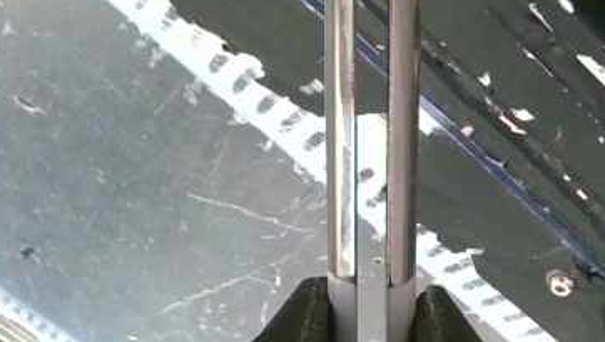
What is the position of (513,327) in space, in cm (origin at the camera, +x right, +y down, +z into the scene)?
(8.8, 6.5, 29.1)

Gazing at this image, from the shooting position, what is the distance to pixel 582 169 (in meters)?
0.221

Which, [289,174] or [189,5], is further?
[289,174]

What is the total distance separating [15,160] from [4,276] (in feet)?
0.521

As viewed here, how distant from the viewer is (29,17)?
298 millimetres

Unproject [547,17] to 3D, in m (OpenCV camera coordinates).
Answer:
(0.067, -0.042, 0.193)

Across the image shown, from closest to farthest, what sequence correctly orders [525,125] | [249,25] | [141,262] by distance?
1. [525,125]
2. [249,25]
3. [141,262]

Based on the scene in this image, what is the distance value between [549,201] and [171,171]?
0.167m

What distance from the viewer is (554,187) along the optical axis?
0.231 meters

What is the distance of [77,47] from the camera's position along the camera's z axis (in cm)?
29.7

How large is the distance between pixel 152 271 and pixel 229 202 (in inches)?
4.12

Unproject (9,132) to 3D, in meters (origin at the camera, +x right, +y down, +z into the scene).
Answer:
(-0.141, -0.018, 0.370)

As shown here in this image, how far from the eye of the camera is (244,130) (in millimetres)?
284

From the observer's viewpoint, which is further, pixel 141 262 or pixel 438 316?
pixel 141 262

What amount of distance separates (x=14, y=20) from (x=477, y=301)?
21.7 cm

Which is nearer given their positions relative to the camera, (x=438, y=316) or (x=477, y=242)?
(x=438, y=316)

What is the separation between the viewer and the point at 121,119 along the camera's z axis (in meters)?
0.318

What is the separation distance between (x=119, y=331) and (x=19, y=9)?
0.255 meters

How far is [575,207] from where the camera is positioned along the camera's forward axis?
0.233 m

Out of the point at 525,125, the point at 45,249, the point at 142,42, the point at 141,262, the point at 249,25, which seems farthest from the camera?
the point at 45,249

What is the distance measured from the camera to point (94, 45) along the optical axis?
0.955 ft

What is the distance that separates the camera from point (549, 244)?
0.248 metres
